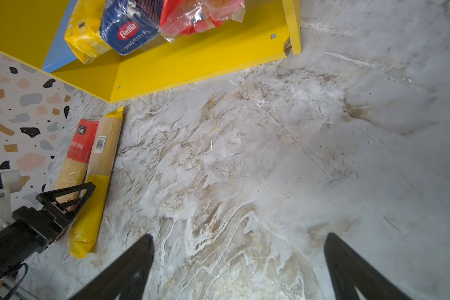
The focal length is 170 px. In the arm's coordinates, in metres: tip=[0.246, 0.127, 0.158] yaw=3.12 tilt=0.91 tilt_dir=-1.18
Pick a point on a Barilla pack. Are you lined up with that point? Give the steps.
Barilla pack: at (132, 7)
Where the gripper would land if it went straight down: (290, 223)
Error right in the image ~ -0.089 m
Error up in the image ~ 0.181 m
Image right, in the arm's axes = (cos(yaw), sin(yaw)) = (cos(3.12), sin(3.12)) = (-1.000, 0.022)
Image up, in the arm's axes = (-sin(yaw), cos(yaw)) = (-0.022, -1.000)
Move = error right * image right + error up * image up = -0.089 * (-1.000, 0.022) + 0.181 * (-0.022, -1.000) = (0.085, -0.183) m
Goal = tip + move = (0.246, 0.127) + (0.085, -0.183) = (0.331, -0.056) m
Distance to move = sqrt(0.085**2 + (-0.183)**2) = 0.202 m
Lined up (within 0.02 m)? 0.202 >= 0.02, so no
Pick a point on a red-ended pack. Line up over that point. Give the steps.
Red-ended pack: at (195, 11)
Where the gripper would land if it went straight down: (290, 223)
Error right in the image ~ -0.033 m
Error up in the image ~ 0.171 m
Image right, in the arm's axes = (cos(yaw), sin(yaw)) = (cos(3.12), sin(3.12)) = (-1.000, 0.022)
Image up, in the arm's axes = (-sin(yaw), cos(yaw)) = (-0.022, -1.000)
Move = error right * image right + error up * image up = -0.033 * (-1.000, 0.022) + 0.171 * (-0.022, -1.000) = (0.029, -0.172) m
Goal = tip + move = (0.246, 0.127) + (0.029, -0.172) = (0.275, -0.045) m
Distance to move = sqrt(0.029**2 + (-0.172)**2) = 0.174 m
Lined up to begin with (within 0.02 m)? 0.174 >= 0.02, so no
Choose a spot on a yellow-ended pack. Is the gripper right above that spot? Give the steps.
Yellow-ended pack: at (89, 46)
Where the gripper would land if it went straight down: (290, 223)
Error right in the image ~ -0.192 m
Error up in the image ~ 0.198 m
Image right, in the arm's axes = (cos(yaw), sin(yaw)) = (cos(3.12), sin(3.12)) = (-1.000, 0.022)
Image up, in the arm's axes = (-sin(yaw), cos(yaw)) = (-0.022, -1.000)
Move = error right * image right + error up * image up = -0.192 * (-1.000, 0.022) + 0.198 * (-0.022, -1.000) = (0.188, -0.202) m
Goal = tip + move = (0.246, 0.127) + (0.188, -0.202) = (0.434, -0.075) m
Distance to move = sqrt(0.188**2 + (-0.202)**2) = 0.276 m
Lined up (within 0.02 m)? 0.276 >= 0.02, so no
